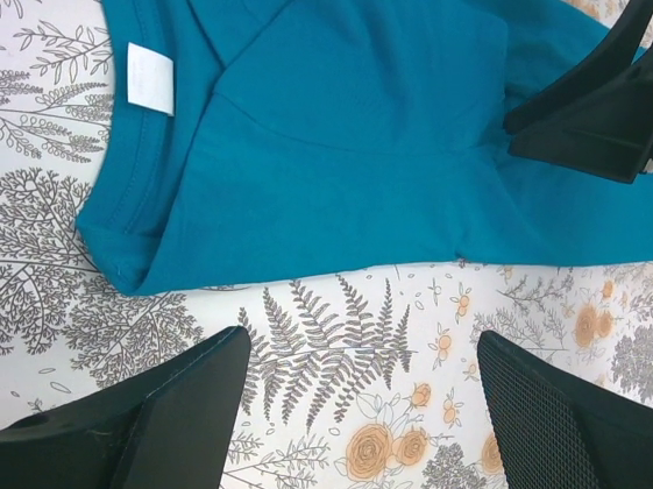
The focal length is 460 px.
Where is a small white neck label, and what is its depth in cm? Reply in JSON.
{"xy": [148, 69], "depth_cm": 20.8}
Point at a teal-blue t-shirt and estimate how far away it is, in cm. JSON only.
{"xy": [334, 140], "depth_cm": 27.3}
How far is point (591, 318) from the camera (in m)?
0.483
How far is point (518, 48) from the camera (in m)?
0.362
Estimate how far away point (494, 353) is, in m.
0.130
